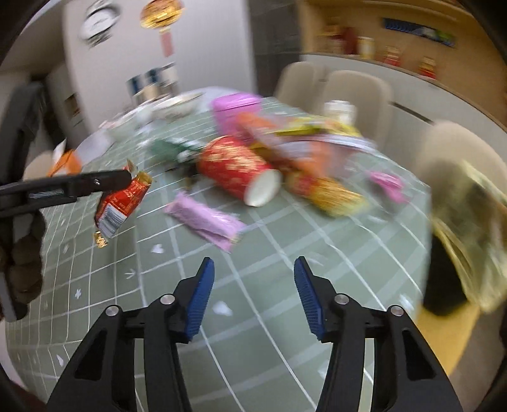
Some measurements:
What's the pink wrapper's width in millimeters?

35

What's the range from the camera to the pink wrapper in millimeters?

212

